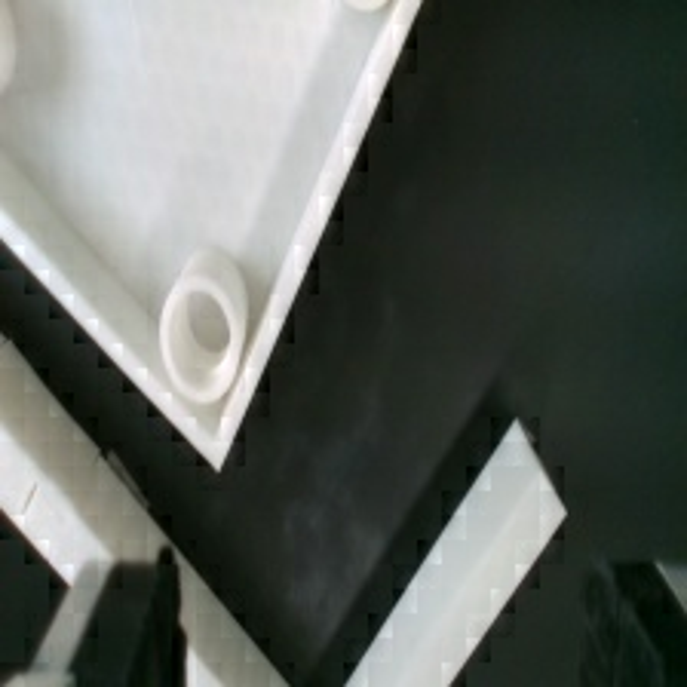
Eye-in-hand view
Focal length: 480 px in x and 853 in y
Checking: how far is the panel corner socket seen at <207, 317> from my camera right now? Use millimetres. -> 223
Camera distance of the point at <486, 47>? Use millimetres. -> 212
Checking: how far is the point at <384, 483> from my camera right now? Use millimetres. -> 253
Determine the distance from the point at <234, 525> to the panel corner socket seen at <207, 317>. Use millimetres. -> 67
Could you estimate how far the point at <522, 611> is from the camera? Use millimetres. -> 276
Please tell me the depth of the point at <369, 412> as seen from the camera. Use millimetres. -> 244
